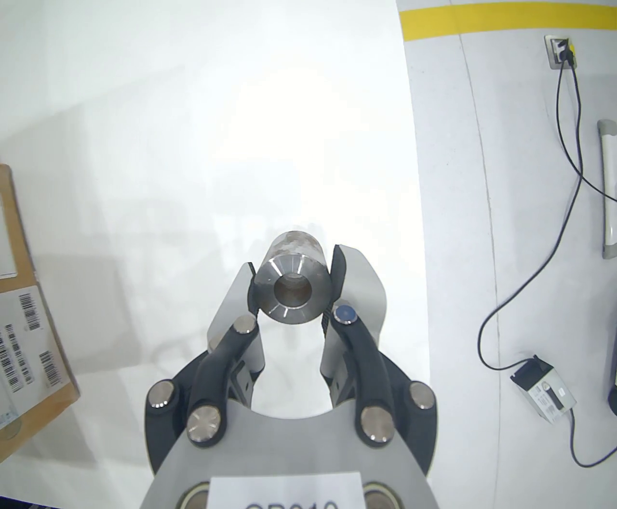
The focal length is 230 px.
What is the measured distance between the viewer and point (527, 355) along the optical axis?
812mm

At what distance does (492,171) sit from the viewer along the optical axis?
0.736 metres

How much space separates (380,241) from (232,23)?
20.0 centimetres

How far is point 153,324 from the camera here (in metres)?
0.201

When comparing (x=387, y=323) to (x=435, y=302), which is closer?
(x=387, y=323)

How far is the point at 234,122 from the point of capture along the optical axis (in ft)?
0.565

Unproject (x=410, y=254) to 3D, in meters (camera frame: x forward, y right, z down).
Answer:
(0.183, 0.086, 0.000)

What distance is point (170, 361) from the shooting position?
0.676 ft

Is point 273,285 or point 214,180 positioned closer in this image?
point 273,285

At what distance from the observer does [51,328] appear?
20.6 cm

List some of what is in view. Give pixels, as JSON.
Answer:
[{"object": "steel cylinder", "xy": [288, 249]}]

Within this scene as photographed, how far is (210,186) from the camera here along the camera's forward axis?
0.592ft

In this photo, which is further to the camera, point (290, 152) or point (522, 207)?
point (522, 207)

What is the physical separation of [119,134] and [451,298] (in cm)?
94.5

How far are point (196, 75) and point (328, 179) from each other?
0.419ft

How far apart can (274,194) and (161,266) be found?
111 mm

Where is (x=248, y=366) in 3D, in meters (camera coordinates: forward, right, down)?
(0.086, -0.020, 0.041)

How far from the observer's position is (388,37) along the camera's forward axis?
159 mm
